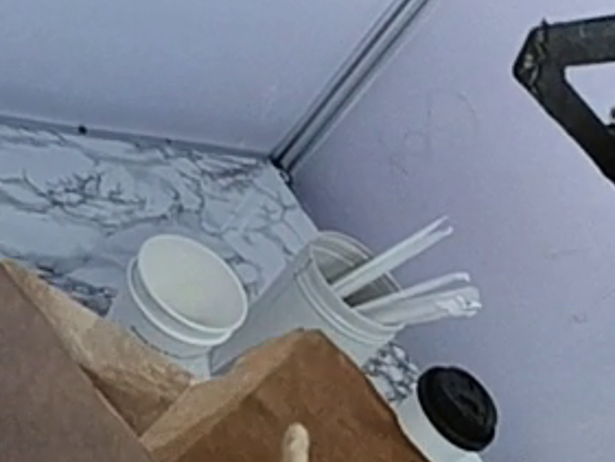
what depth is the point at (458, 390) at It's about 25.2 in away.
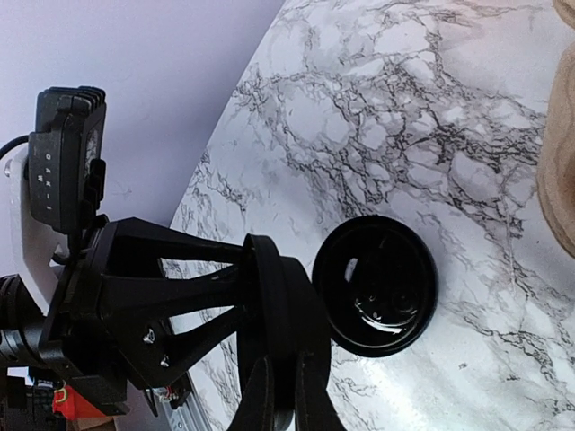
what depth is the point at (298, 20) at It's about 14.3 in away.
